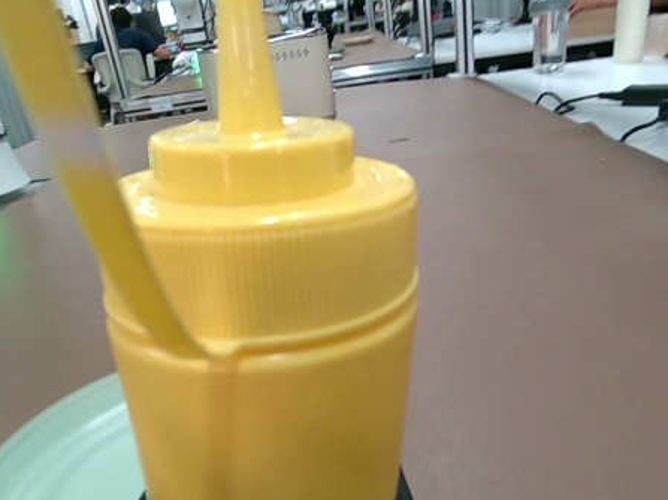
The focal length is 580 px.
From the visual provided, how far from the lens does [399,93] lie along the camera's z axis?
143.9cm

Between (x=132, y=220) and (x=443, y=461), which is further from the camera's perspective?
(x=443, y=461)

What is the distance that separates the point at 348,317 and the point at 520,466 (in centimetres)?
24.5

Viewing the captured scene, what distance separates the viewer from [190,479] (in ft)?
0.294

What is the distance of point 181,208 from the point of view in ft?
0.254

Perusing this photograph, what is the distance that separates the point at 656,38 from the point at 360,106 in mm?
798

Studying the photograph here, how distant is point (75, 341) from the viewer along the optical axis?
18.44 inches

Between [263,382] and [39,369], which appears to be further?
[39,369]

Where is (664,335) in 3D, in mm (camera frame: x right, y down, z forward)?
(214, 55, 373)

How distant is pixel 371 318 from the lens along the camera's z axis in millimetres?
82

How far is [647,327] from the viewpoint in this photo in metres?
0.382

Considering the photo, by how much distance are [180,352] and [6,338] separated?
1.619ft

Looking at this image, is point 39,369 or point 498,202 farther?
point 498,202

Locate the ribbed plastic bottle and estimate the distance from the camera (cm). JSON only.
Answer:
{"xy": [265, 412], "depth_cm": 8.1}

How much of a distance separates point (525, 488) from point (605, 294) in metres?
0.209

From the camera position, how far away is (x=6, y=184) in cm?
96.9

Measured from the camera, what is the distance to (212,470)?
0.087 m

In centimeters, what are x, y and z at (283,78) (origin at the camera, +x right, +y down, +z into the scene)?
(-9.6, -32.1, 110.0)
